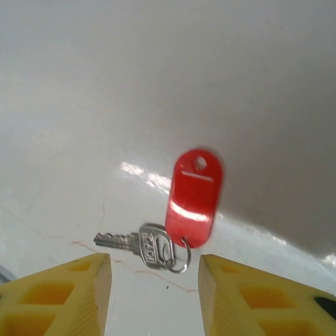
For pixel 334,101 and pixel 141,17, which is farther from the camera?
Pixel 141,17
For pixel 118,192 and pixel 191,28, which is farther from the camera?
Pixel 118,192
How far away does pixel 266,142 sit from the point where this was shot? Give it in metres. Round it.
0.11 m
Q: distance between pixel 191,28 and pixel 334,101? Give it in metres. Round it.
0.06 m
